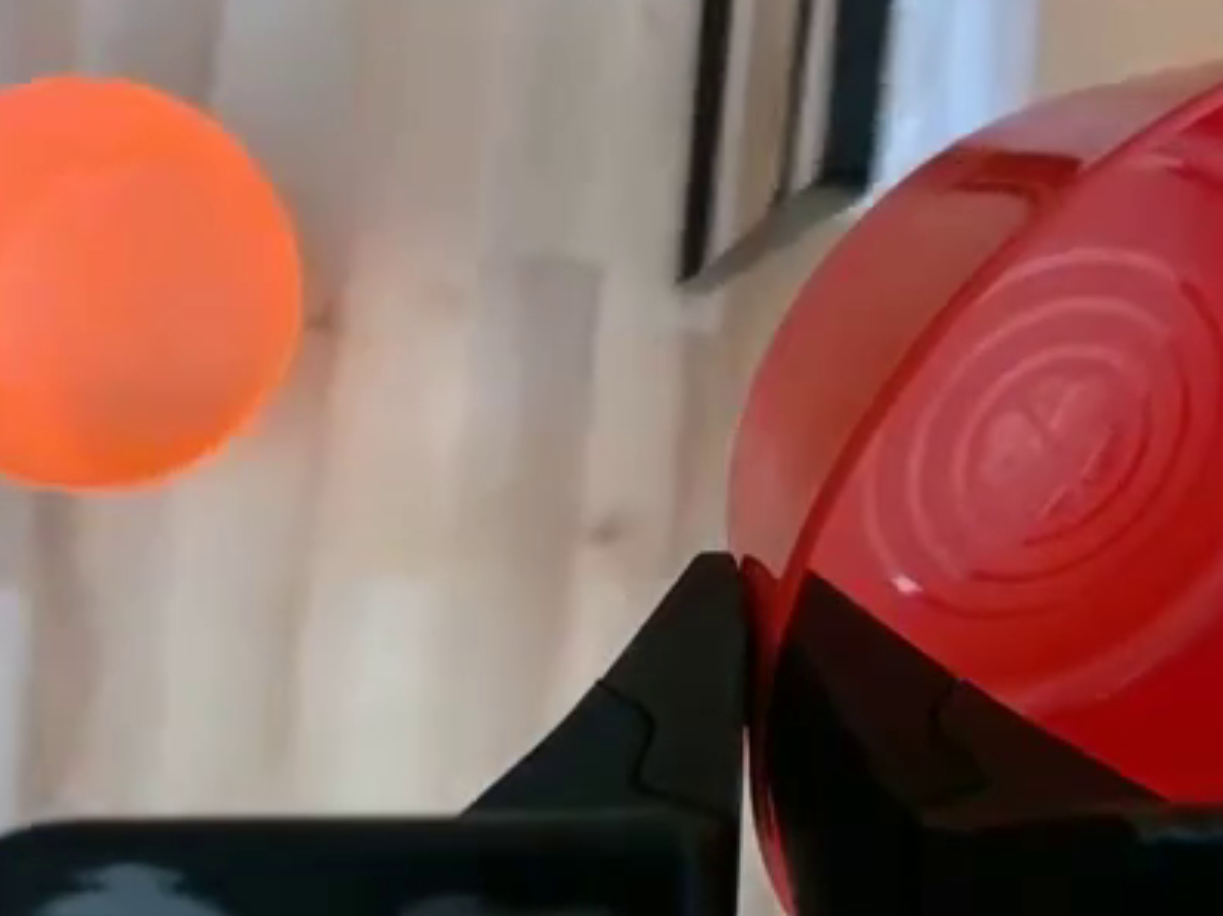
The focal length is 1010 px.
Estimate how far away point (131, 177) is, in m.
0.32
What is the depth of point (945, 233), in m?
0.10
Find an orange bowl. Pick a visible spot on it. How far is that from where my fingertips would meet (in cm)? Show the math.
Where the fingertips would meet: pixel (768, 616), depth ≈ 10.9 cm
Orange bowl: pixel (78, 239), depth ≈ 32.1 cm
Ahead = object depth − fingertip depth = 32.1 − 10.9 = 21.2 cm
Right of the fingertips ≈ -20.0 cm
Down from the fingertips ≈ -8.4 cm
Total distance = √(ahead² + right² + down²) = √(21.2² + (-20.0)² + (-8.4)²) = 30.3 cm
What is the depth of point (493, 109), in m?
0.34
